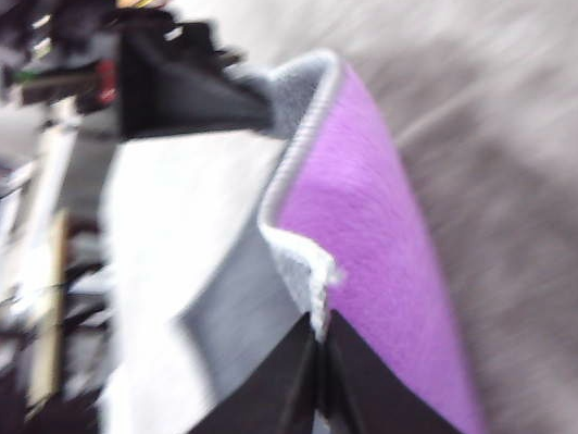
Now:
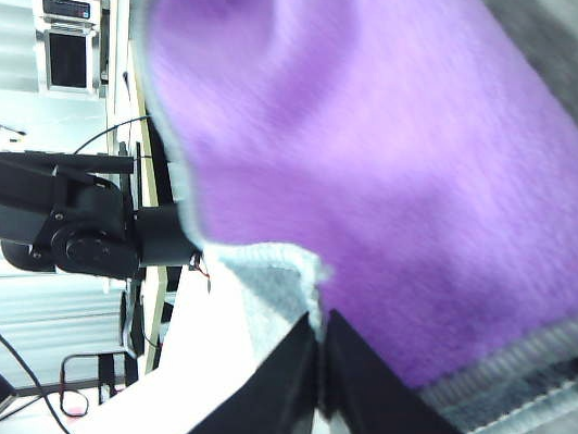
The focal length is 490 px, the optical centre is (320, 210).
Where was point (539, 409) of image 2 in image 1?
out of view
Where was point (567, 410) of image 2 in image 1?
out of view
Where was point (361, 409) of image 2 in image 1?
on the gripper
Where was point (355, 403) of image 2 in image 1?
on the gripper
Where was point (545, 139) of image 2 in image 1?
out of view
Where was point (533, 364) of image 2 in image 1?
out of view
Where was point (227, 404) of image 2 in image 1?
on the gripper
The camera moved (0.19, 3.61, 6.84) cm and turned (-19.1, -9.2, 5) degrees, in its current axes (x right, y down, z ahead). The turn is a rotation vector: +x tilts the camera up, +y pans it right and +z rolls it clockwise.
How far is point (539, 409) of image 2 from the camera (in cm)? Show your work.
In image 1: out of view, so can't triangulate
Depth by eye ≈ 11.2 cm
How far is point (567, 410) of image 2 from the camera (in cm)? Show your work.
In image 1: out of view, so can't triangulate
Depth by eye ≈ 11.0 cm
